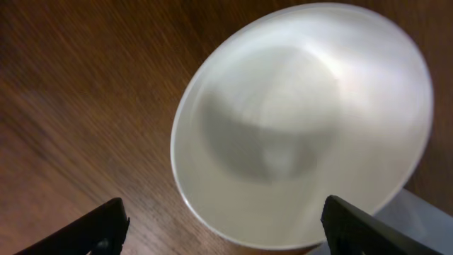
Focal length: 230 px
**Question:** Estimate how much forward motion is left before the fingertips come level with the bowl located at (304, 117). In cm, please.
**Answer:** 6.7

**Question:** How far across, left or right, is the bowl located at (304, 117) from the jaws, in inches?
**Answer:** right: 2.0

